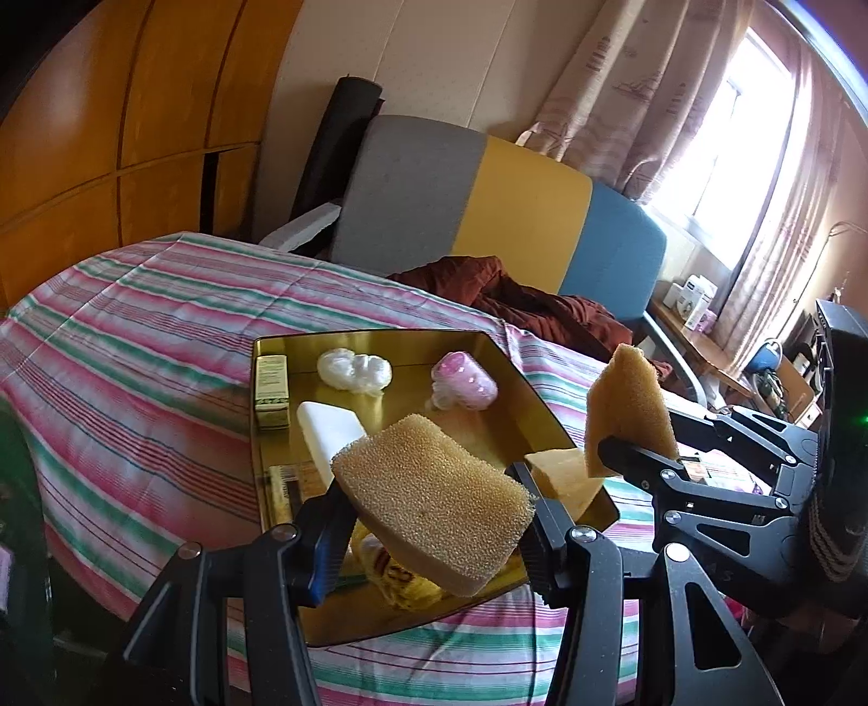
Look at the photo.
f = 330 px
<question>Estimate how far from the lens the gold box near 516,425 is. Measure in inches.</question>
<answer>Roughly 14.6in.</answer>
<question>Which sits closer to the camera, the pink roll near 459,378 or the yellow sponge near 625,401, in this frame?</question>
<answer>The yellow sponge.</answer>
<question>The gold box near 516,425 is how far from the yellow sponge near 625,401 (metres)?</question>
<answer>Roughly 0.213m.</answer>
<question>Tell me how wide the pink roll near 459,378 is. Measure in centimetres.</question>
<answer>Roughly 6.5cm.</answer>
